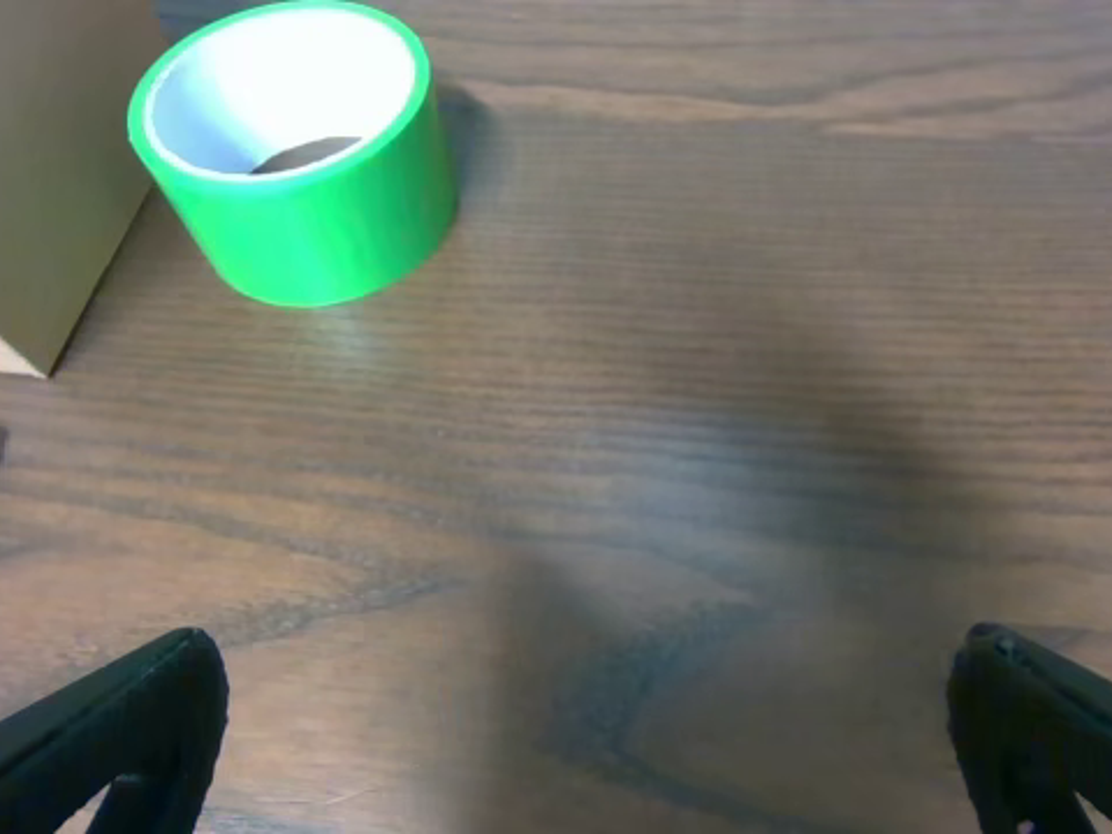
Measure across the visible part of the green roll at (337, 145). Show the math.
Real size ≈ 8.1 cm
Endpoints: (159, 184), (440, 124)
Apparent size = √((440 - 159)² + (184 - 124)²) = 287 px
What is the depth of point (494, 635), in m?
0.187
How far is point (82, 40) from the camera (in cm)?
23.3
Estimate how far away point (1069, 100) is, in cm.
28.3
